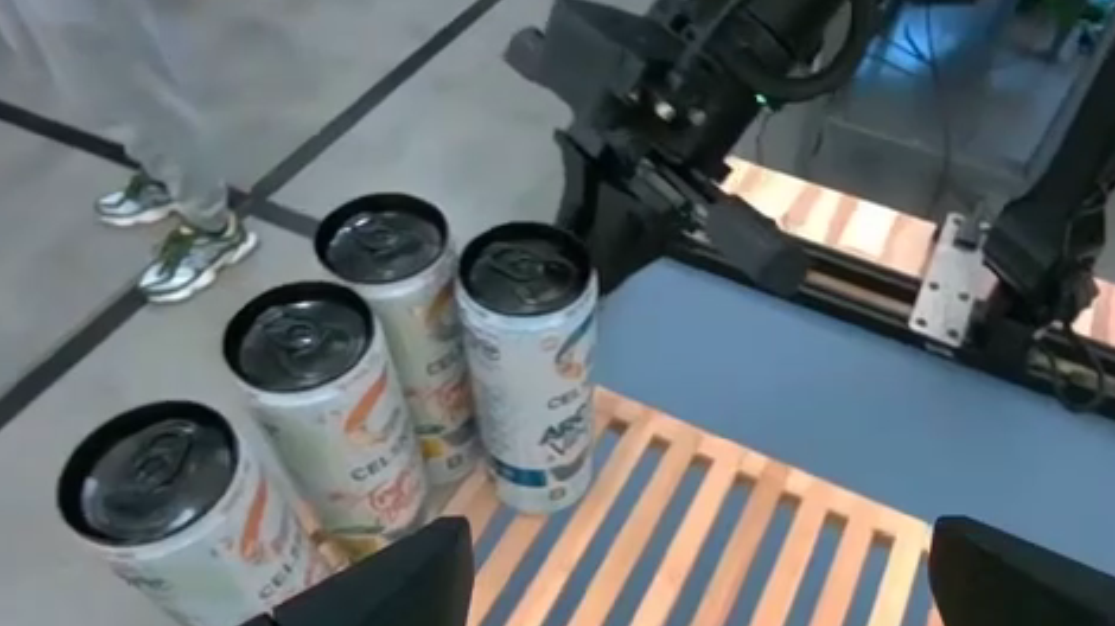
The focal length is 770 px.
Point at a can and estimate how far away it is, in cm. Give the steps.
Location: (525, 290)
Endpoints: (470, 367), (589, 367)
Span in the image = 589 - 470 = 119 px
Actual span ~ 5.1 cm
Distance from the camera = focal length * actual span / span in the image = 770 * 5.1 / 119 = 33.0 cm
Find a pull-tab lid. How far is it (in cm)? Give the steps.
Location: (300, 335)
Endpoints: (225, 355), (370, 319)
Span in the image = sqrt((370 - 225)**2 + (355 - 319)**2) = 149 px
Actual span ~ 5.4 cm
Distance from the camera = focal length * actual span / span in the image = 770 * 5.4 / 149 = 27.9 cm
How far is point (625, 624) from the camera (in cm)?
39.4
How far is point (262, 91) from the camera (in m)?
2.42
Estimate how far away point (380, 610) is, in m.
0.08
